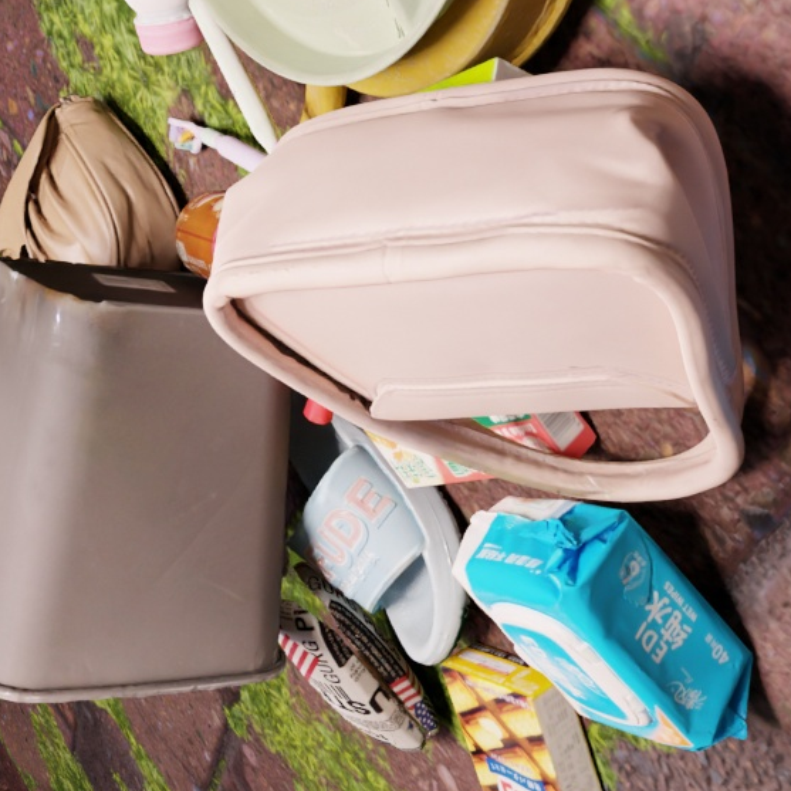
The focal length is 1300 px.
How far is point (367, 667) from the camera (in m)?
0.820
